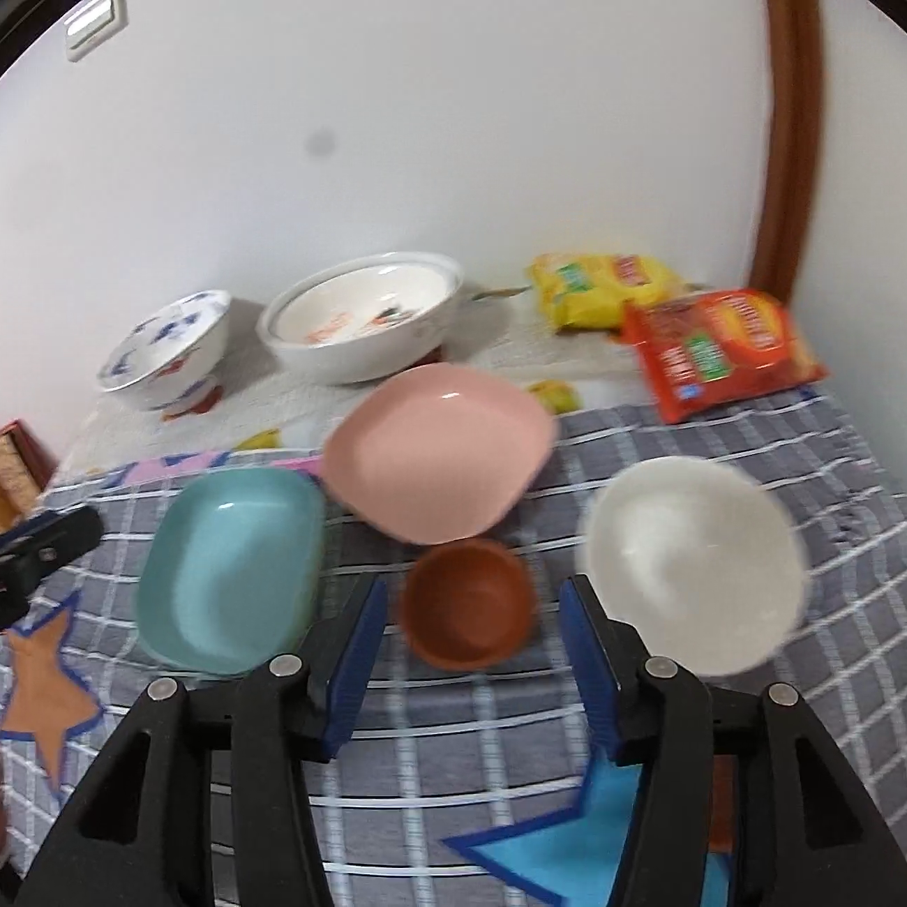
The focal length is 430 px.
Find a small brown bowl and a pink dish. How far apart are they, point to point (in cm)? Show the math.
Small brown bowl: at (469, 604), depth: about 22.5 cm
Pink dish: at (441, 451), depth: about 30.9 cm
Difference across the image: about 9.0 cm
Depth difference = 30.9 - 22.5 = 8.4 cm
Total distance = sqrt(difference across the image^2 + depth difference^2) = sqrt(9.0^2 + 8.4^2) = 12.3 cm
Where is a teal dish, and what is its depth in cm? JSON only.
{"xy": [231, 569], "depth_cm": 25.3}
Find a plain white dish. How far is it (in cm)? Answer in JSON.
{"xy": [692, 566], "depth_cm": 21.8}
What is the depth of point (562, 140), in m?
0.359
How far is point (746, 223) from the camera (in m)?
0.430
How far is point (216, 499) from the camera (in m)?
0.278
